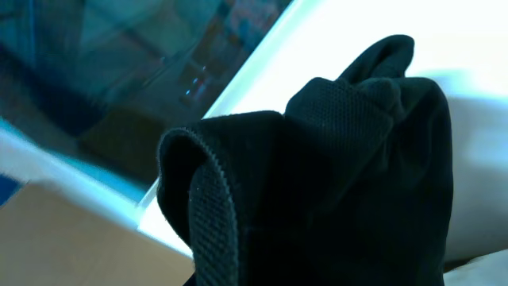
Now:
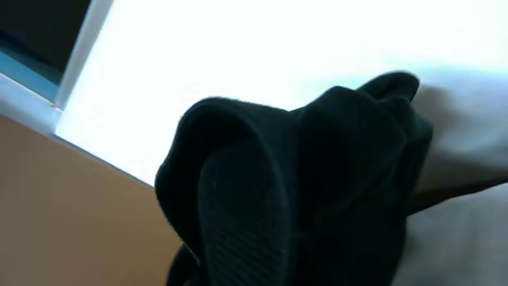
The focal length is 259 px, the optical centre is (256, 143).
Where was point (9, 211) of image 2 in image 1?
out of view
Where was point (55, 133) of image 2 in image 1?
[138, 228]
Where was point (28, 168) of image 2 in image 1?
[122, 257]
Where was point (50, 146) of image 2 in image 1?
[135, 238]
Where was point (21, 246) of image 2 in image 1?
out of view
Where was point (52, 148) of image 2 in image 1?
[136, 240]
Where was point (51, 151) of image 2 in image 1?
[135, 242]
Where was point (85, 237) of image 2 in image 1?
out of view
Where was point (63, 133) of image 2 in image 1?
[144, 228]
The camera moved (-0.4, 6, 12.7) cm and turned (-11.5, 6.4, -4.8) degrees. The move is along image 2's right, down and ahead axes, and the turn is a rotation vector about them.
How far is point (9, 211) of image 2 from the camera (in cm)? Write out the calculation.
In image 1: out of view, so can't triangulate
Depth by eye ≈ 33.1 cm
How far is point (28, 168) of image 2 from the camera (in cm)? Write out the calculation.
In image 1: (122, 257)
Lens distortion: small
Corrected for the turn = (122, 257) rotated by (11.5, -6.4, 4.8) degrees = (86, 192)
Disparity in x = 86 - 28 = 58 px
Pixels from centre = 86 - 256 = -170 px
Depth = (focal length × move right - pixels from centre × move ahead) / disparity = (259 × (-0.4) - (-170) × 12.7) / 58 = (-103.6 - (-2159)) / 58 = 2055.4 / 58 = 35.4 cm
